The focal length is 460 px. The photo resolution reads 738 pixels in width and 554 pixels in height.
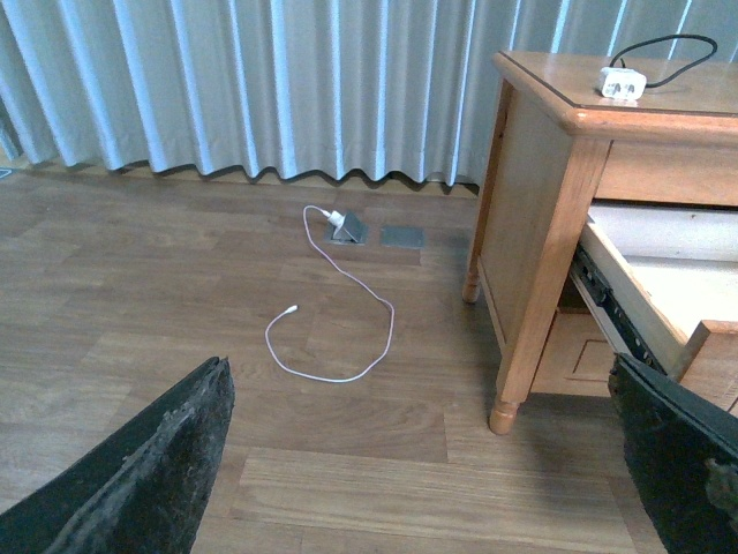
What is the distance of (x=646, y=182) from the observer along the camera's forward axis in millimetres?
477

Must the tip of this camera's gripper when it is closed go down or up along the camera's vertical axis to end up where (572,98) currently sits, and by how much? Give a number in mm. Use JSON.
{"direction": "up", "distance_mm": 206}

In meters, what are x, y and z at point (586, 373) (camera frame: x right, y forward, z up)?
(0.302, 0.634, -0.125)

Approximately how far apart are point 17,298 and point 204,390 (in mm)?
1198

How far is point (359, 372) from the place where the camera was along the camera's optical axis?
85.8 cm

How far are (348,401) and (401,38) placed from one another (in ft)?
3.559

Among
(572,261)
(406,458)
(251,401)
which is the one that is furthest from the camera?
(251,401)

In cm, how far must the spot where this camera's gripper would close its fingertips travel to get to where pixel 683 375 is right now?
33.5

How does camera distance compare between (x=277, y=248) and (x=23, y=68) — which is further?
(x=23, y=68)

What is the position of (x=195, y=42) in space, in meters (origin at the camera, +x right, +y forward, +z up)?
(-0.512, 1.349, 0.712)

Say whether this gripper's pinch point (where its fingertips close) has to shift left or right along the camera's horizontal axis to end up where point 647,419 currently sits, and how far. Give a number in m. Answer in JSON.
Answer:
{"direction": "right", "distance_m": 0.043}

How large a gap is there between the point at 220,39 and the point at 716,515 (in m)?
1.556

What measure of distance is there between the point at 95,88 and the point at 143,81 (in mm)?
163

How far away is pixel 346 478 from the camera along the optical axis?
26.35 inches

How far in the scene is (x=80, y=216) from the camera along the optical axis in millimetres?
1359

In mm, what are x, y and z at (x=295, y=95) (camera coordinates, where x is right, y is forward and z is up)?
(-230, 1451, 594)

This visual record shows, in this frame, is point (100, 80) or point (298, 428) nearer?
point (298, 428)

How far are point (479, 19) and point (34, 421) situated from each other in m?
1.425

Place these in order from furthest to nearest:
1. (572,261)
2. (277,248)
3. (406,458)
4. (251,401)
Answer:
(277,248) → (251,401) → (406,458) → (572,261)

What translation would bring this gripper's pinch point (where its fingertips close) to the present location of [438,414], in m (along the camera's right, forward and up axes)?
(0.109, 0.670, -0.200)

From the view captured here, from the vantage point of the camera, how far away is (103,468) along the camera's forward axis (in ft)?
0.217

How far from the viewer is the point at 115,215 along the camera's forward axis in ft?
4.505

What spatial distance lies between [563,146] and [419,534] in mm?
509

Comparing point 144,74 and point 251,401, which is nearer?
point 251,401

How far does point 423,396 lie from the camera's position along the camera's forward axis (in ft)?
2.650

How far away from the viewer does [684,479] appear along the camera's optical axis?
0.076 metres

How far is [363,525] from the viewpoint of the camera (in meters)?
0.611
